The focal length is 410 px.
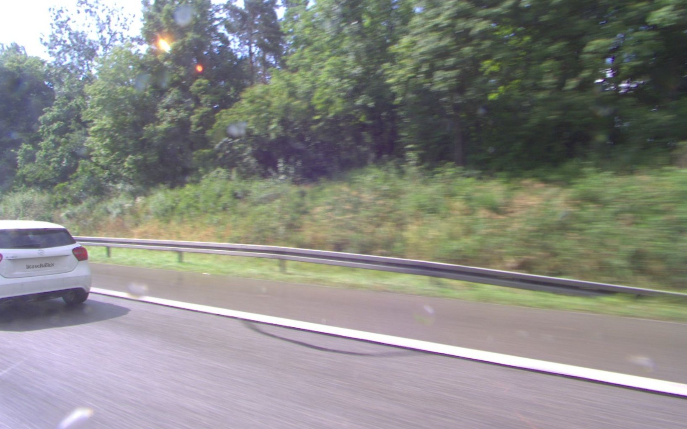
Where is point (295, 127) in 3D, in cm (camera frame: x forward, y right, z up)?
(2003, -232, 411)

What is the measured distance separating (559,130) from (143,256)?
16036mm

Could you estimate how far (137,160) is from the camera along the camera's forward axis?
22.7 m

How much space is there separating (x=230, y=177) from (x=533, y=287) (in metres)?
16.9

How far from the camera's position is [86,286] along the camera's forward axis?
6.21 meters

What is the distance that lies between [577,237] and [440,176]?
173 inches

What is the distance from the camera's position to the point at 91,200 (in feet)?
78.6

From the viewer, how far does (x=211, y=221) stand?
1730cm

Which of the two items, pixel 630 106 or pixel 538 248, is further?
pixel 630 106

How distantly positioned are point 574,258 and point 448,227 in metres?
3.29

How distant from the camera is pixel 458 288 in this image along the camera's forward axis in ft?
27.2

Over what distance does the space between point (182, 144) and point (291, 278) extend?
1662 centimetres

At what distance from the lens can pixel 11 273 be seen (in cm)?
548

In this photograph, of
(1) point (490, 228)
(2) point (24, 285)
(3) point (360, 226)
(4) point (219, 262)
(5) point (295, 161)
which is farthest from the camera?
(5) point (295, 161)

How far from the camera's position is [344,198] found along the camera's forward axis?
47.8 ft

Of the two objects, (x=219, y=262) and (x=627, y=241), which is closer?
(x=627, y=241)

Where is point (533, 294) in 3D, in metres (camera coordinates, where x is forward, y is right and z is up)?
(7.50, 3.43, -1.38)

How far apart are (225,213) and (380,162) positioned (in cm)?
710

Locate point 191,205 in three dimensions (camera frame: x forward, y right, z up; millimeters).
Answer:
(19489, -7249, 426)

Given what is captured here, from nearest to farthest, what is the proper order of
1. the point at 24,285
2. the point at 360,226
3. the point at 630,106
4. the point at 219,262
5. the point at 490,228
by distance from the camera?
1. the point at 24,285
2. the point at 490,228
3. the point at 360,226
4. the point at 219,262
5. the point at 630,106

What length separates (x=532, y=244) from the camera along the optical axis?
10.2 metres

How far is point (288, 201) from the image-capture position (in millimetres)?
16285

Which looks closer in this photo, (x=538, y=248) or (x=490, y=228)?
(x=538, y=248)
